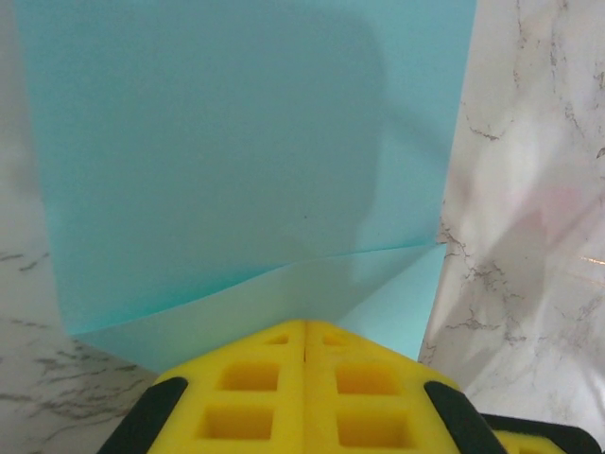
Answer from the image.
Which direction along each gripper axis, and how far, to get the fingertips on the teal paper at <244, 153> (centimetres)? Reply in plain English.
Relative to the jaws and in their own frame, the teal paper at <244, 153> is 1.2 centimeters to the left, 4.9 centimeters up and 0.1 centimeters forward.

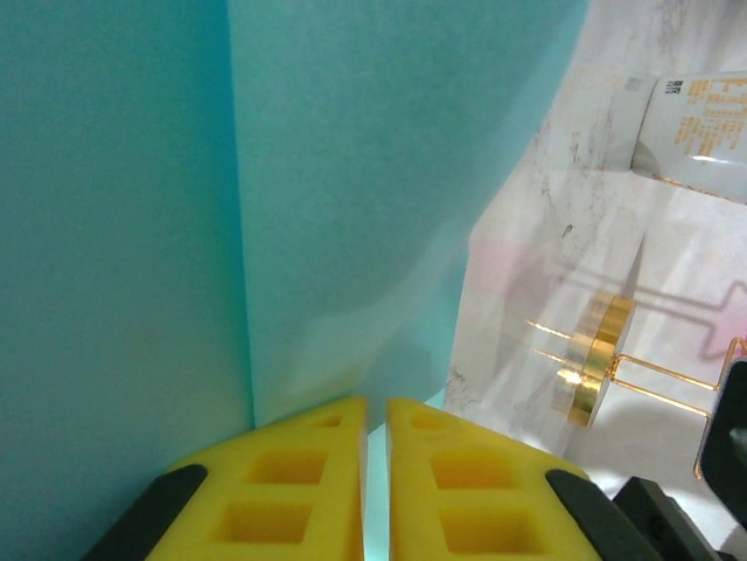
Which direction along each gripper axis, and how far, to get the fingertips on the teal-blue paper at <388, 113> (centimetres)? Reply in plain English.
Relative to the jaws and in their own frame, the teal-blue paper at <388, 113> is 0.1 centimeters to the right, 5.9 centimeters up and 1.0 centimeters forward.

